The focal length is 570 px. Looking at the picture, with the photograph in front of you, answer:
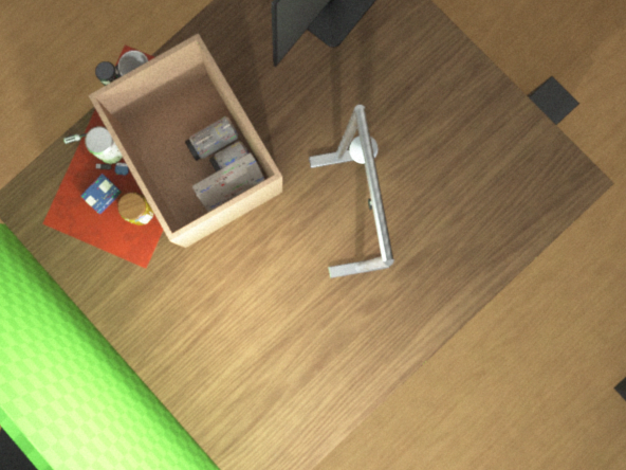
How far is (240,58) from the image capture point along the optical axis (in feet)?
5.148

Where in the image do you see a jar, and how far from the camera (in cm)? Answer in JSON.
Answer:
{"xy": [212, 139], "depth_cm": 147.4}

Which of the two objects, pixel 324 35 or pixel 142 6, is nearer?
pixel 324 35

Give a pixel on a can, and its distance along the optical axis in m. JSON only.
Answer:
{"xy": [103, 145], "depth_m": 1.414}

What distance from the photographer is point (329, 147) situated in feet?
5.119

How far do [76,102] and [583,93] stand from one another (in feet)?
6.877

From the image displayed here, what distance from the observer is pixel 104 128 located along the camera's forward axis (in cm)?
141.8

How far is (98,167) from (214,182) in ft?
1.129

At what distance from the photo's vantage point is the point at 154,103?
1.534 m

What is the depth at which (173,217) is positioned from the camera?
1513 millimetres

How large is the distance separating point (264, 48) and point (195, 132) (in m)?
0.306

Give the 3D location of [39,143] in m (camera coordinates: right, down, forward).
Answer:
(-1.138, -0.381, 2.290)

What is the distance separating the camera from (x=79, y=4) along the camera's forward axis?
2353 millimetres

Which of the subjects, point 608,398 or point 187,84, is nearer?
point 187,84

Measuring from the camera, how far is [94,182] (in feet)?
4.876

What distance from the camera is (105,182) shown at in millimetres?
1488

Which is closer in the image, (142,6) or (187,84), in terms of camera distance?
(187,84)

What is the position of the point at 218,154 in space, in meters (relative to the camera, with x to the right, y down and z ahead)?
(-0.249, -0.212, 1.476)

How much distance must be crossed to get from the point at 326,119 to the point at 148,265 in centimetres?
62.5

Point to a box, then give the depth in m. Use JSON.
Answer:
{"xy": [100, 194], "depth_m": 1.484}
